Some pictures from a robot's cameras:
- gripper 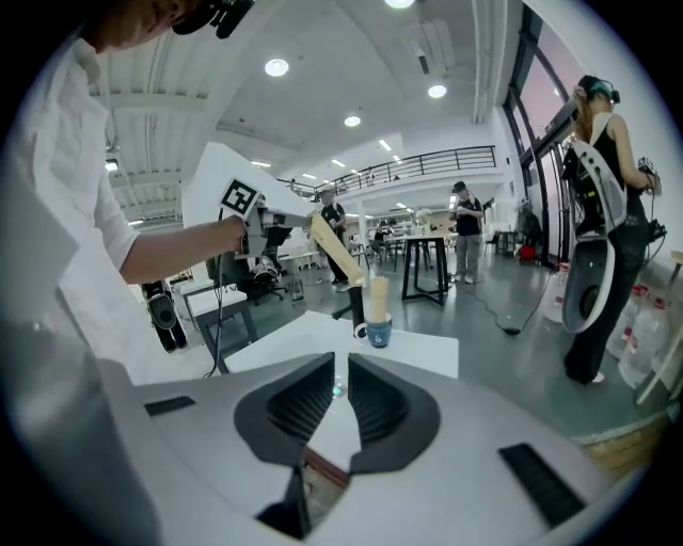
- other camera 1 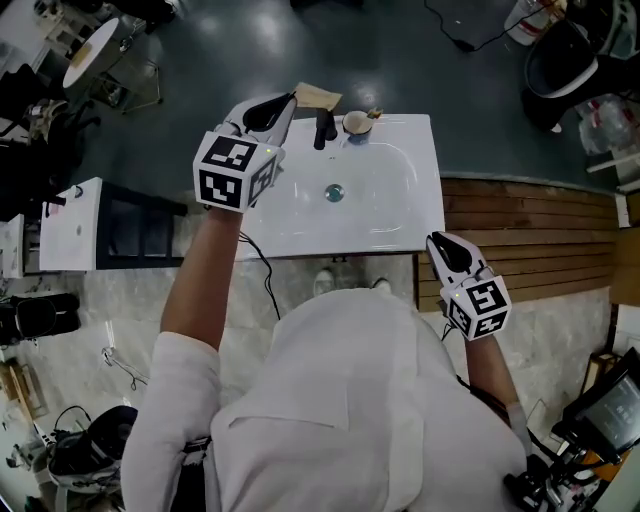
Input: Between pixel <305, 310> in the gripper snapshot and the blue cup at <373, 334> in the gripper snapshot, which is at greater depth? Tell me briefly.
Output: I'd go with pixel <305, 310> in the gripper snapshot.
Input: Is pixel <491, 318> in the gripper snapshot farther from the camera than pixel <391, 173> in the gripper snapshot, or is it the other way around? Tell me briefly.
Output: The more distant is pixel <391, 173> in the gripper snapshot.
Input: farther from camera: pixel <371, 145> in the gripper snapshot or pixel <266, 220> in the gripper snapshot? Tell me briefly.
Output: Pixel <371, 145> in the gripper snapshot, it's more distant.
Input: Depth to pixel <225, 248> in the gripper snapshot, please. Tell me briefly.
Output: About 1.0 ft.
